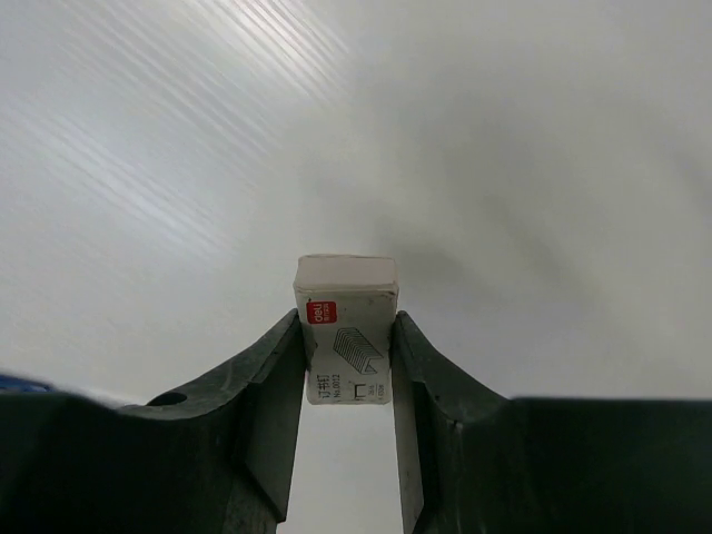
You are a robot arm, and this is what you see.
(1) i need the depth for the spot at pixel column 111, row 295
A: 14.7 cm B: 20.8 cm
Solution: B: 20.8 cm
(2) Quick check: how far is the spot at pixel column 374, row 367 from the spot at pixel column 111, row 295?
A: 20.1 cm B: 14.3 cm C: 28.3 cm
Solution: B: 14.3 cm
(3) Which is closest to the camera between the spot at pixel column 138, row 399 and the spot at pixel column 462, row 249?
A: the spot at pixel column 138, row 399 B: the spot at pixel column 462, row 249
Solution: B: the spot at pixel column 462, row 249
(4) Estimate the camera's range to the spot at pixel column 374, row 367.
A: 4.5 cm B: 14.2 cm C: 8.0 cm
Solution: B: 14.2 cm
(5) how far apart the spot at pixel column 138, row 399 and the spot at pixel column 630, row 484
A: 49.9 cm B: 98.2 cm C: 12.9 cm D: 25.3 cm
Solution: D: 25.3 cm
